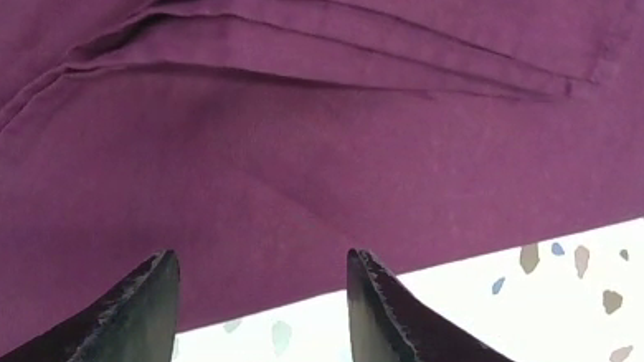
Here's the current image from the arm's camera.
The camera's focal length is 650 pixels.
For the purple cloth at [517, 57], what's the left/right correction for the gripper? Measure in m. right 0.087 m
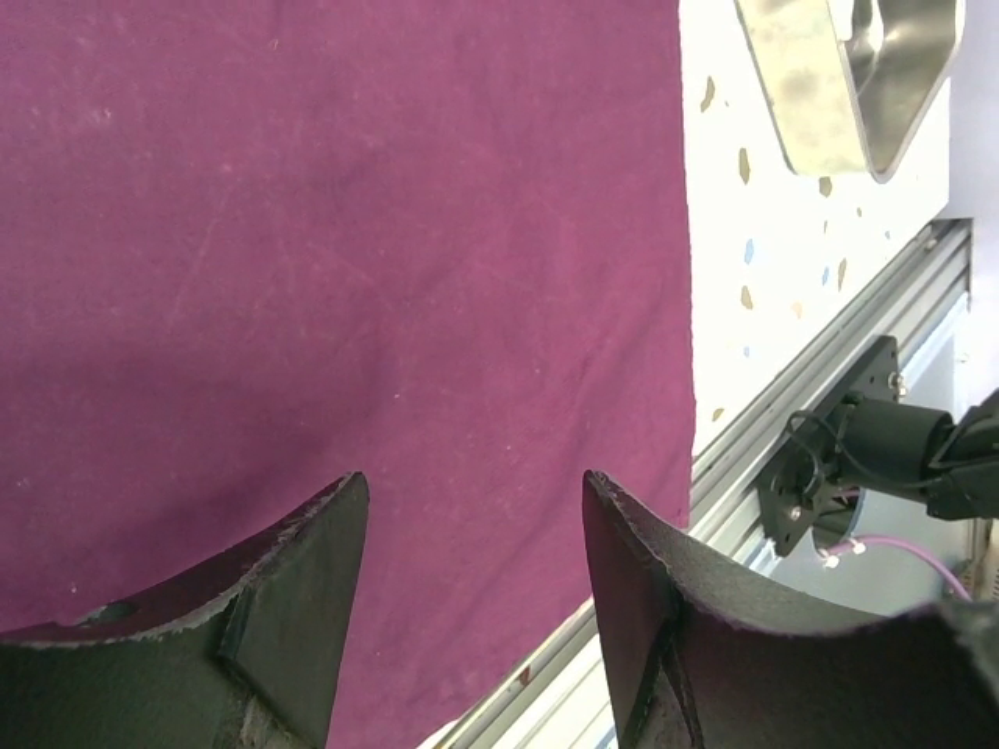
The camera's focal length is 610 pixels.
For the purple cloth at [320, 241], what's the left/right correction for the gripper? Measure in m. left 0.046 m
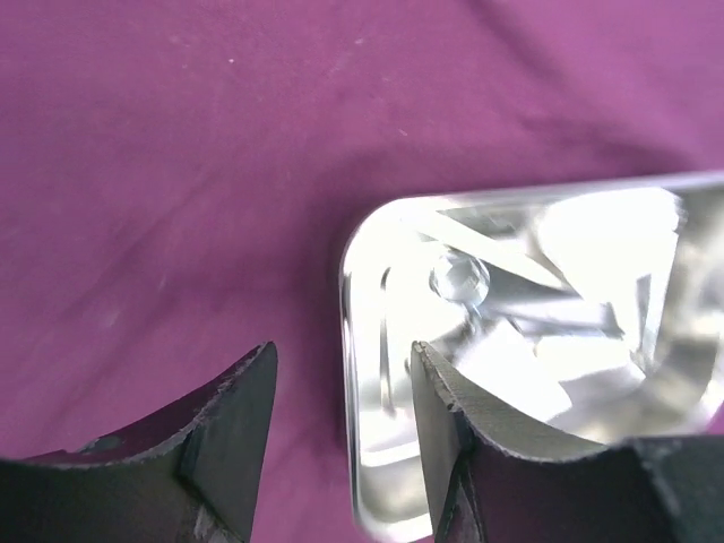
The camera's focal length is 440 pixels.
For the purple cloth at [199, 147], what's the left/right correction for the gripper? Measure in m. left 0.059 m
